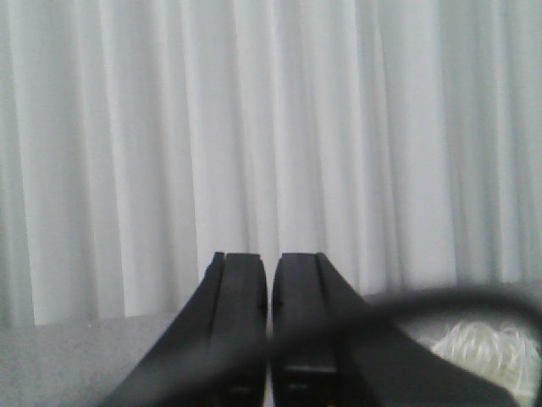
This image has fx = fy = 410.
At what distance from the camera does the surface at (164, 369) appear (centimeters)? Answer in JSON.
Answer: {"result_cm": 6.9}
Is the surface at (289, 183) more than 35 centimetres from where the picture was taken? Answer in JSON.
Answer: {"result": true}
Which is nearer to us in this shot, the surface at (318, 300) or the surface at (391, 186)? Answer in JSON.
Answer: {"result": "surface at (318, 300)"}
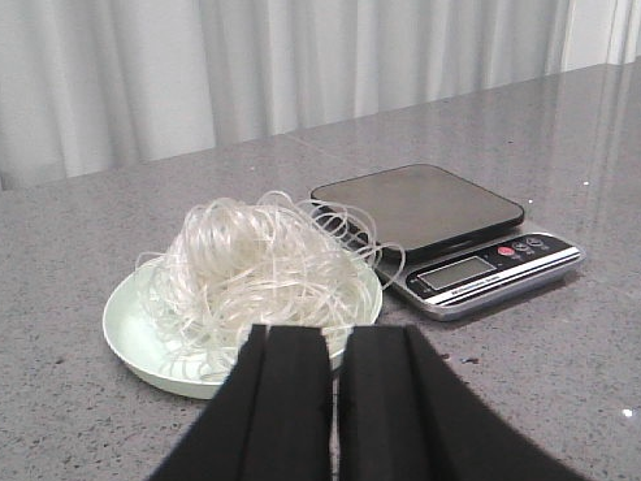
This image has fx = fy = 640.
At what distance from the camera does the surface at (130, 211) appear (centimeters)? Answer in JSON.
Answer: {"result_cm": 62.2}
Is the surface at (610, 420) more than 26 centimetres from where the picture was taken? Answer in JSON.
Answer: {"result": true}
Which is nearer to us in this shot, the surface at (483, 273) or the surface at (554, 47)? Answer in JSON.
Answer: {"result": "surface at (483, 273)"}
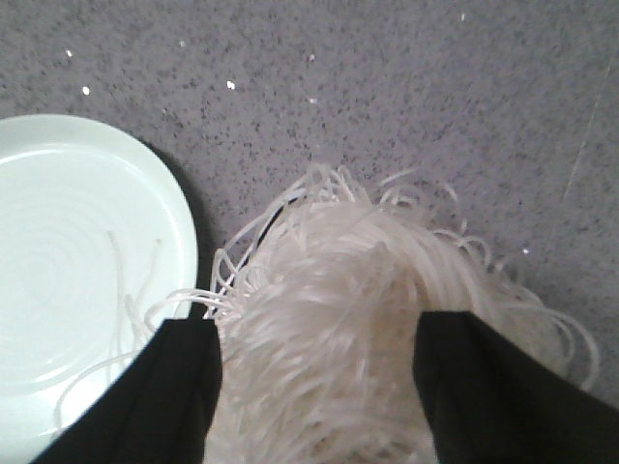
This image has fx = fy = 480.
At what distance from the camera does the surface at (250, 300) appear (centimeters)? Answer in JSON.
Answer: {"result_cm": 20.7}
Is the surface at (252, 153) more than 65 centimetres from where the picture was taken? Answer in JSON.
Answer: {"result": false}
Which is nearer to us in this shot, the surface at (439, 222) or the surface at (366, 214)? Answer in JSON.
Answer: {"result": "surface at (366, 214)"}
